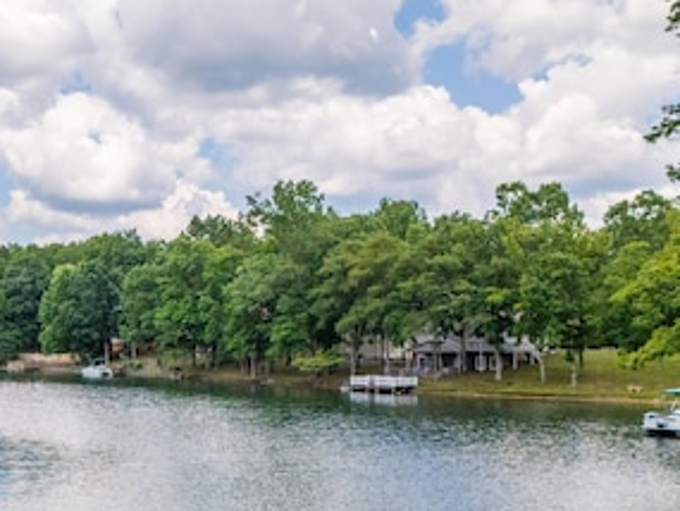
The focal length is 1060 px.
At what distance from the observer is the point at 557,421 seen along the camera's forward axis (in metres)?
72.9

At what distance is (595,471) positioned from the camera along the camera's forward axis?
48.7 meters

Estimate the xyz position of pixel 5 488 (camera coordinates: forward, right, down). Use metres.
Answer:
(38.81, -12.67, 8.87)

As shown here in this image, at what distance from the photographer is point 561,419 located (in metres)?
74.9

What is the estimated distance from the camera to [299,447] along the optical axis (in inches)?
2164

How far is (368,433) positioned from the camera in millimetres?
62987

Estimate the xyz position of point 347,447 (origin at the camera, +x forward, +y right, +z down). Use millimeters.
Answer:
(55215, 307, 9951)

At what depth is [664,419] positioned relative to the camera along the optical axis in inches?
2610

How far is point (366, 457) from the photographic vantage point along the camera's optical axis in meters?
51.2

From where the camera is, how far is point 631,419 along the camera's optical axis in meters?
76.7

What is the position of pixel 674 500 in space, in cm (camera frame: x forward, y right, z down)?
(4117, 1215, 909)

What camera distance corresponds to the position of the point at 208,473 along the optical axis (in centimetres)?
4437
